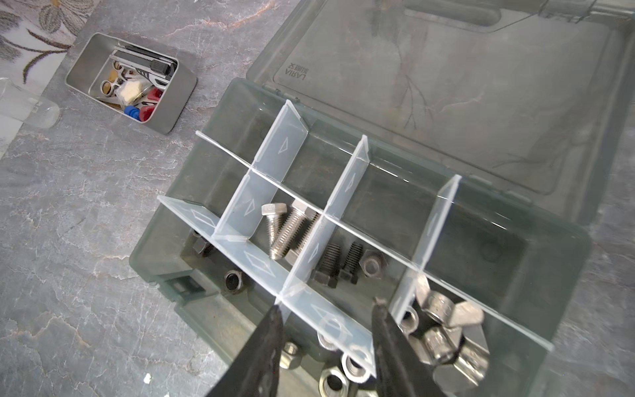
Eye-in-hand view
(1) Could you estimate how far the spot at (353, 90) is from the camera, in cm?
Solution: 23.9 cm.
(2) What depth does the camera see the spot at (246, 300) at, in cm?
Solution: 22.1 cm.
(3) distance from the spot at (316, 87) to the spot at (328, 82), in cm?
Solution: 1.5 cm.
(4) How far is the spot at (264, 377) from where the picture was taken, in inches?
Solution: 2.7 in.
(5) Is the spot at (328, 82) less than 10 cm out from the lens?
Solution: No.
